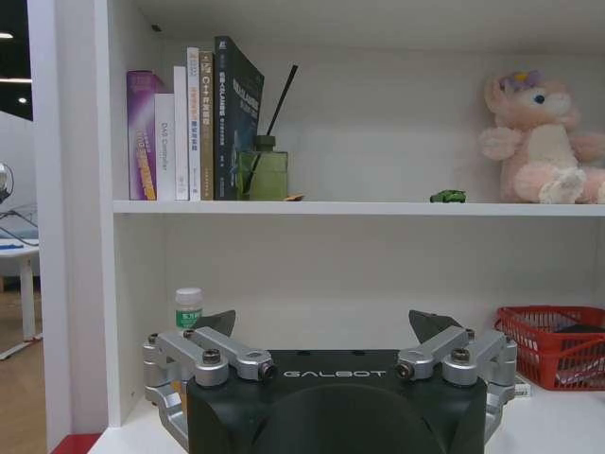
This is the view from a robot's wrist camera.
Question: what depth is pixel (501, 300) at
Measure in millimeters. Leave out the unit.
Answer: 834

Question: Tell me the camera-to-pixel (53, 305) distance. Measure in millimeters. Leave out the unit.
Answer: 776

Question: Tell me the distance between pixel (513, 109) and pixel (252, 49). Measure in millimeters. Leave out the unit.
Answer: 530

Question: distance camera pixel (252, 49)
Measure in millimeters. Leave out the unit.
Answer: 756

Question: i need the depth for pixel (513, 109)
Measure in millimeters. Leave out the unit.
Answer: 719

